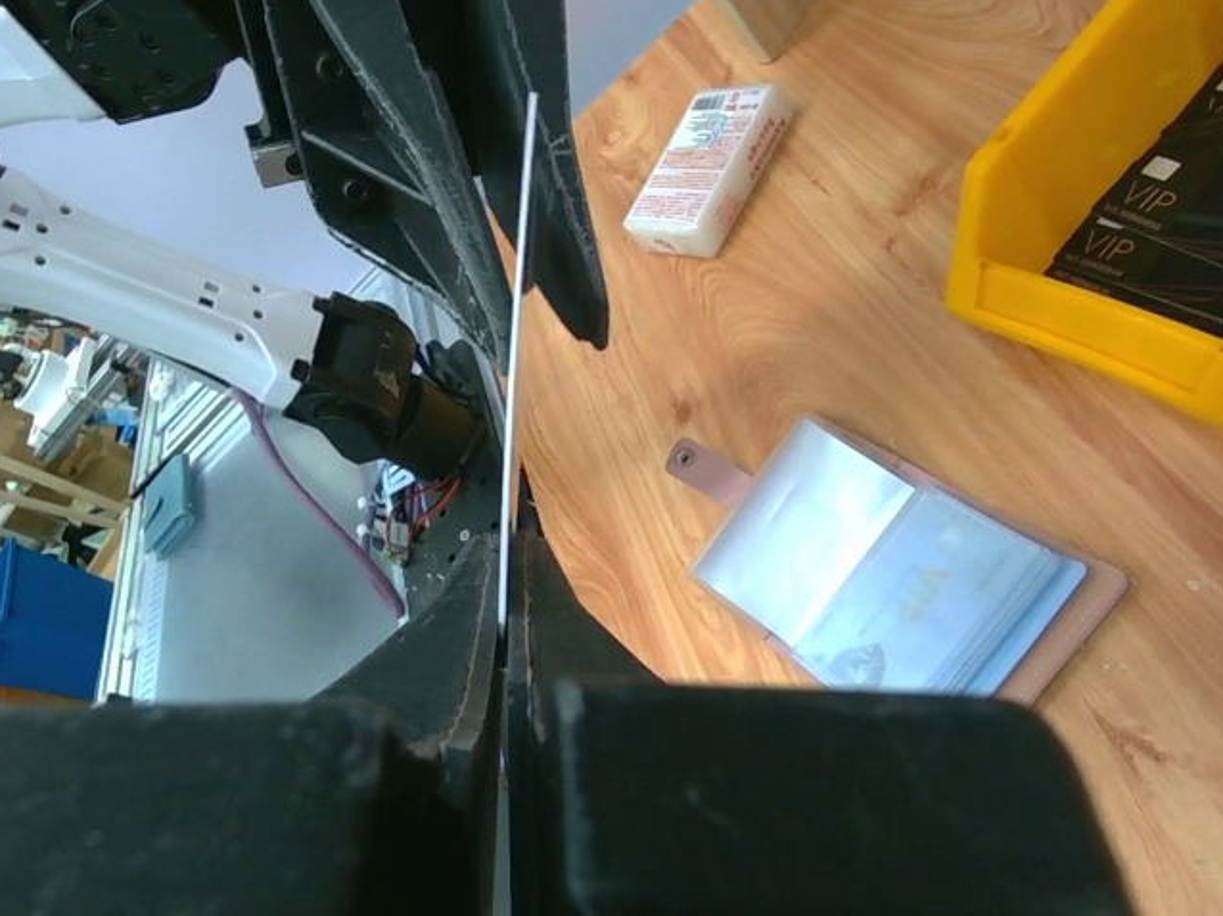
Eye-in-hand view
1. Estimate the camera's range to the yellow bin. I need it in centimeters.
About 32.6cm
2. Give the true size of the pink-and-white packet along its longest axis. I need it in centimeters.
About 11.7cm
3. What's the depth to the pink-and-white packet? I need it in centimeters.
About 51.3cm
